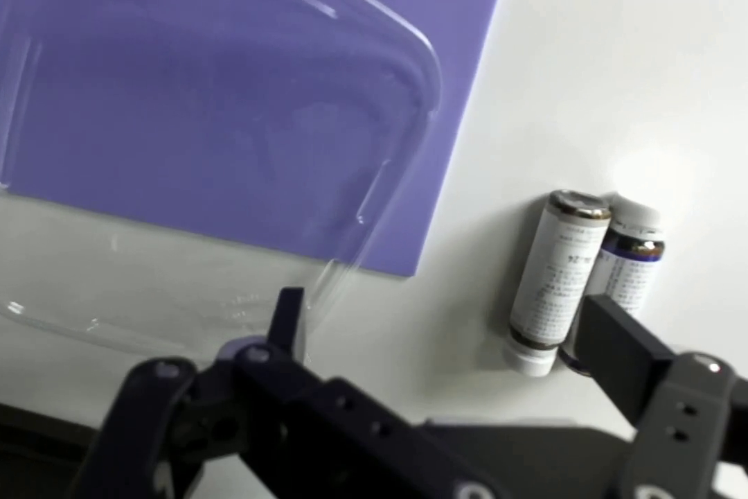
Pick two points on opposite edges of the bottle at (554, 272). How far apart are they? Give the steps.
Actual span ≈ 7.8 cm
Opposite edges: (518, 370), (584, 194)
Span in the image = sqrt((584 - 518)^2 + (370 - 194)^2) = 188 px
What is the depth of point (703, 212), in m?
0.20
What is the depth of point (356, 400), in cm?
9.3
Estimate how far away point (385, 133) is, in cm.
20.0
